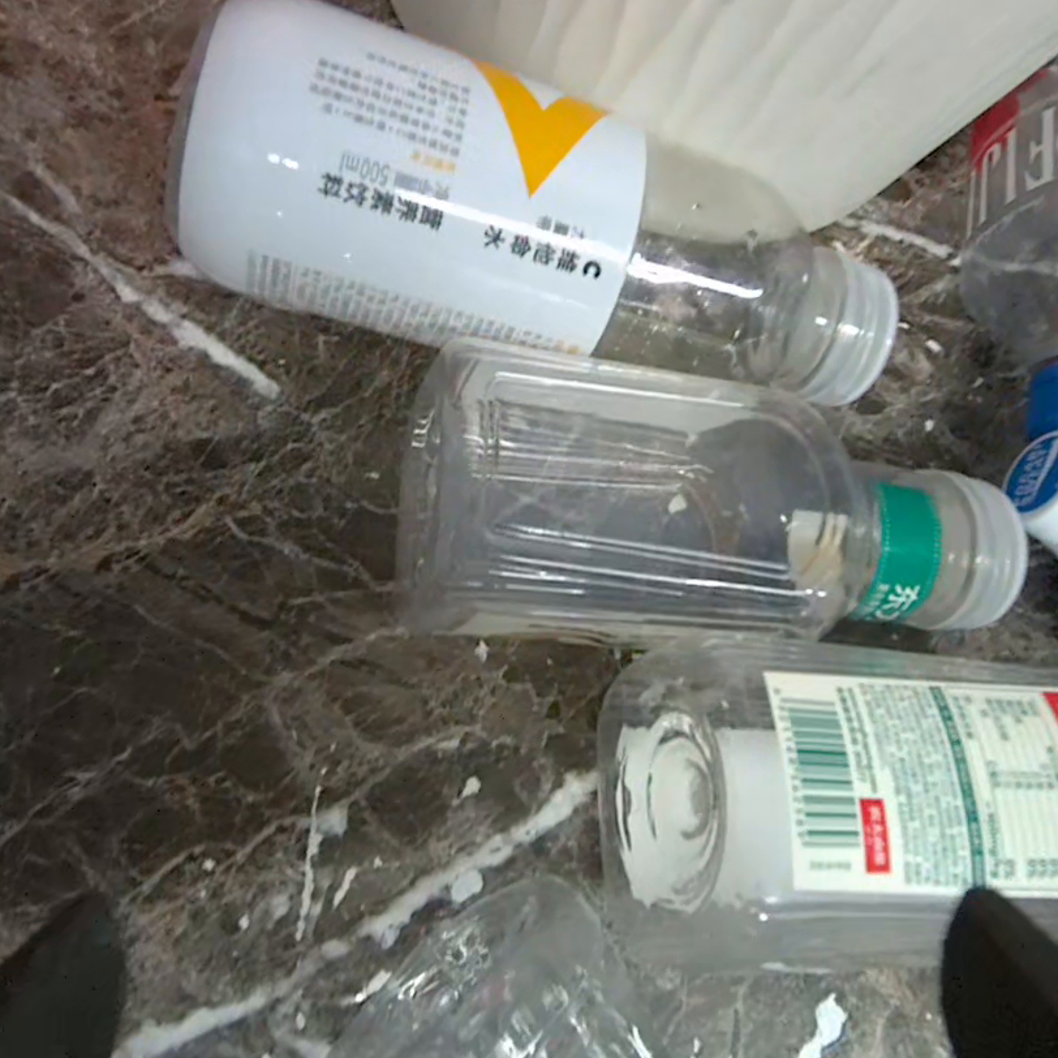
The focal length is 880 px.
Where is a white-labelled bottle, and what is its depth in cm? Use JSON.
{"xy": [408, 194], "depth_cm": 19.2}
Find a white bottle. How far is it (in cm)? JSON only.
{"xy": [825, 786], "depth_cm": 16.9}
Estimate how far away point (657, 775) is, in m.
0.199
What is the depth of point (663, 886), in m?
0.189
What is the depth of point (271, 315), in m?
0.243
